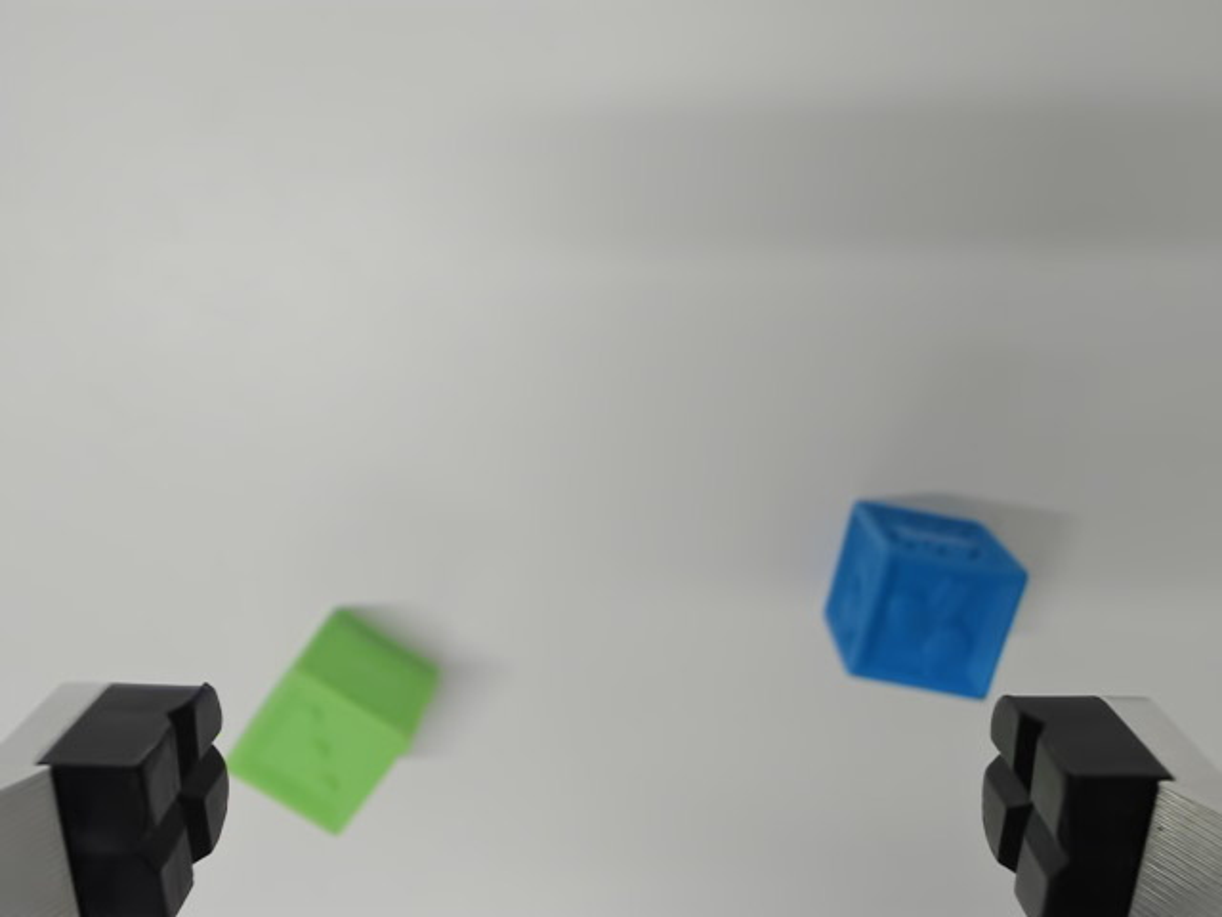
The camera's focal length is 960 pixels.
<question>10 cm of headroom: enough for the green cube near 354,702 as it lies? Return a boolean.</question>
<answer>True</answer>
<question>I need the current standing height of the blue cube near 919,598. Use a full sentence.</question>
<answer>The blue cube near 919,598 rises 5.3 cm from the table.</answer>
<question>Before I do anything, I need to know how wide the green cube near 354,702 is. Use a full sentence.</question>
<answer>The green cube near 354,702 is approximately 5.4 cm in width.</answer>
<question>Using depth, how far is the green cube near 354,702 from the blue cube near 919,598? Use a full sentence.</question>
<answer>The distance of the green cube near 354,702 from the blue cube near 919,598 is about 22.1 cm.</answer>
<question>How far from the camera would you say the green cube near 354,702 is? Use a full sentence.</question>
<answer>Looking through the camera, the green cube near 354,702 is about 37.9 cm away.</answer>
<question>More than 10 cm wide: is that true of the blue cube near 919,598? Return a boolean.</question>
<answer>False</answer>
